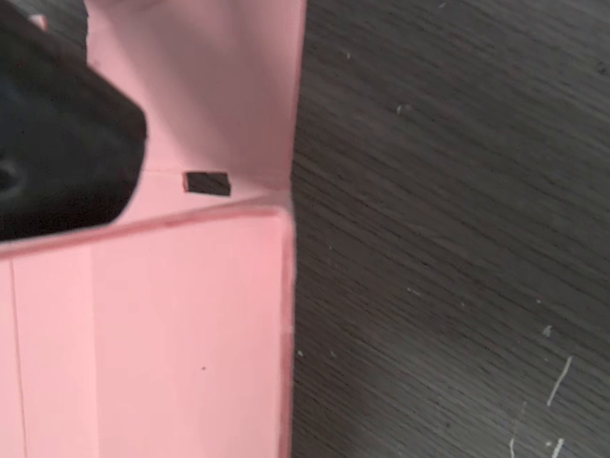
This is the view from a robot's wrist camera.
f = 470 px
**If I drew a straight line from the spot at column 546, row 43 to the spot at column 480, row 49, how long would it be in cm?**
1.9cm

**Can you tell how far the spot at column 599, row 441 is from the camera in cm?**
15.0cm

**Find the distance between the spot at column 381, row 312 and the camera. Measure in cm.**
16.3cm

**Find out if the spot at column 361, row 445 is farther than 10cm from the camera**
yes

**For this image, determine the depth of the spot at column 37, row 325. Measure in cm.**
17.8cm

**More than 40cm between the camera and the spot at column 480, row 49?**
no

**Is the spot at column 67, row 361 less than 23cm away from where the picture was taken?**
yes

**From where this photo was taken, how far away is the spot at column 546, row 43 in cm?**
15.4cm

